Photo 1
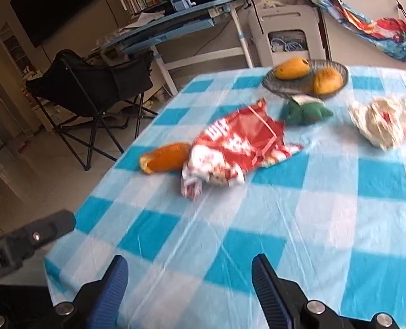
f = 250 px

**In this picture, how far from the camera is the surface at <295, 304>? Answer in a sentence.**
Judging by eye, the surface at <295, 304> is 7.3 cm from the camera.

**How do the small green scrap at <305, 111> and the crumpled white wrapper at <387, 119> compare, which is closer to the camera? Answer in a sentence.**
Of the crumpled white wrapper at <387, 119> and the small green scrap at <305, 111>, the one nearer the lens is the crumpled white wrapper.

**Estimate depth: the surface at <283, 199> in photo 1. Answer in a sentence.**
The z-distance from the camera to the surface at <283, 199> in photo 1 is 22.2 cm.

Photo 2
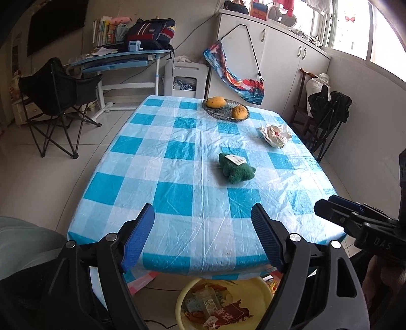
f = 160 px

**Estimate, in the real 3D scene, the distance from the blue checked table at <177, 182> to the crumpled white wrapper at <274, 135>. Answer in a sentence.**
distance from the blue checked table at <177, 182> to the crumpled white wrapper at <274, 135> is roughly 26.7 cm

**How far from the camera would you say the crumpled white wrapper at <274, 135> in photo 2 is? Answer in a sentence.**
Along the camera's viewing axis, the crumpled white wrapper at <274, 135> in photo 2 is 35.3 cm out.

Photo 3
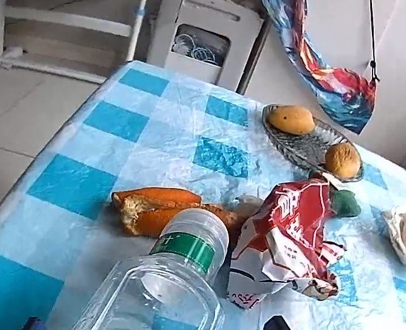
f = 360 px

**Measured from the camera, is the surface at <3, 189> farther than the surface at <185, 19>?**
nope

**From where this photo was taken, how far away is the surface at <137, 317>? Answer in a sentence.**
The surface at <137, 317> appears at a camera distance of 17.6 cm.

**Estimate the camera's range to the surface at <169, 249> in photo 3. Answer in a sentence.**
Along the camera's viewing axis, the surface at <169, 249> in photo 3 is 17.7 cm out.

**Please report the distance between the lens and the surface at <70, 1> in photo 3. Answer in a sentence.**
The image puts the surface at <70, 1> in photo 3 at a depth of 133.6 cm.

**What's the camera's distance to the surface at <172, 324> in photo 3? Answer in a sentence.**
In camera coordinates, the surface at <172, 324> in photo 3 has a depth of 18.3 cm.

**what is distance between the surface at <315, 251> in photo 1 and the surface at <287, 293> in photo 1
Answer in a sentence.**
The 3D distance between the surface at <315, 251> in photo 1 and the surface at <287, 293> in photo 1 comes to 10.7 cm.

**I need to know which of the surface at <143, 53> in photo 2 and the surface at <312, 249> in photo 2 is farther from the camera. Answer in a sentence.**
Checking the surface at <143, 53> in photo 2 against the surface at <312, 249> in photo 2, the farther from the camera turns out to be the surface at <143, 53> in photo 2.

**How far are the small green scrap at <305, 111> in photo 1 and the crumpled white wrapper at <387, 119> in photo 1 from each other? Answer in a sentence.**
The distance from the small green scrap at <305, 111> in photo 1 to the crumpled white wrapper at <387, 119> in photo 1 is 10.3 cm.

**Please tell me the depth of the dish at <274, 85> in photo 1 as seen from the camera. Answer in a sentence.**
The camera is separated from the dish at <274, 85> in photo 1 by 40.1 cm.

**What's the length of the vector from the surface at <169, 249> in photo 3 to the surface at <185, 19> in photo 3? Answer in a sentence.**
Between the surface at <169, 249> in photo 3 and the surface at <185, 19> in photo 3, the distance is 116.7 cm.

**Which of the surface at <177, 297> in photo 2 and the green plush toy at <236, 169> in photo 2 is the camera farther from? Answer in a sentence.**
Of the surface at <177, 297> in photo 2 and the green plush toy at <236, 169> in photo 2, the one farther from the camera is the surface at <177, 297> in photo 2.

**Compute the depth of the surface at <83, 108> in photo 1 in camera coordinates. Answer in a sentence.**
Measured from the camera, the surface at <83, 108> in photo 1 is 104.9 cm away.

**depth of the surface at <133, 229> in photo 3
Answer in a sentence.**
The camera is separated from the surface at <133, 229> in photo 3 by 23.0 cm.

